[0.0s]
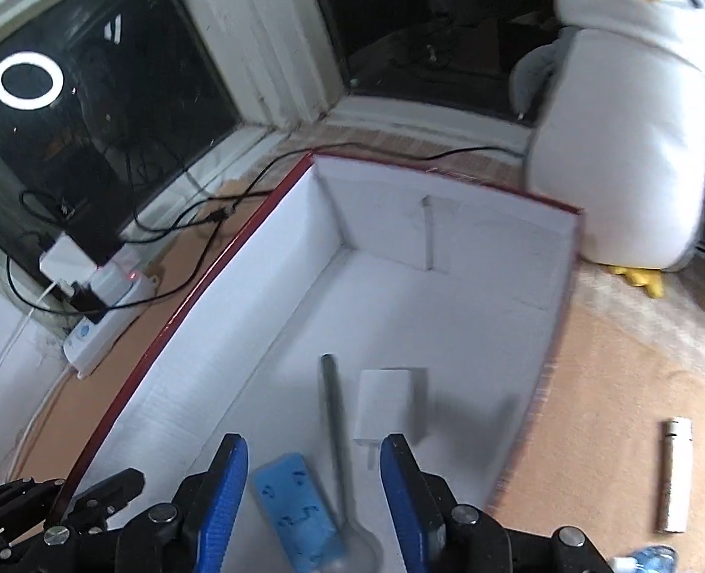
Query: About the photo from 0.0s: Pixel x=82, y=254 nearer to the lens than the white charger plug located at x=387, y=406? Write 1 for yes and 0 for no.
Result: 0
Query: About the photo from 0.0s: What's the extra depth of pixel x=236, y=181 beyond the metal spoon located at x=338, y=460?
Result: About 22.3 cm further away.
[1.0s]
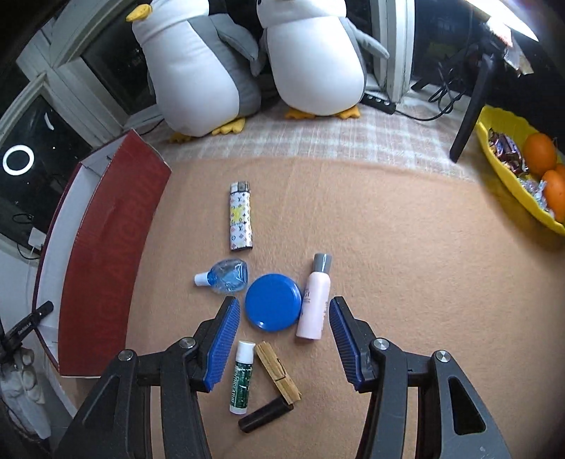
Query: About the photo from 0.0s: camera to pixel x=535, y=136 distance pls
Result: Approximately 26.9 cm.
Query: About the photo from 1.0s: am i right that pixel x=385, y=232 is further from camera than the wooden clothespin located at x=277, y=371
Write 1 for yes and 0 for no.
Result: 1
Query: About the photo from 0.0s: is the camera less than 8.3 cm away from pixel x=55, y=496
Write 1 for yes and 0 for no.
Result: 0
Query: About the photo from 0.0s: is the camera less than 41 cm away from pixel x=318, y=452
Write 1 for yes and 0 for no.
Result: 1
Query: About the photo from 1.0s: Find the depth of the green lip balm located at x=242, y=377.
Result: Close to 15.9 cm.
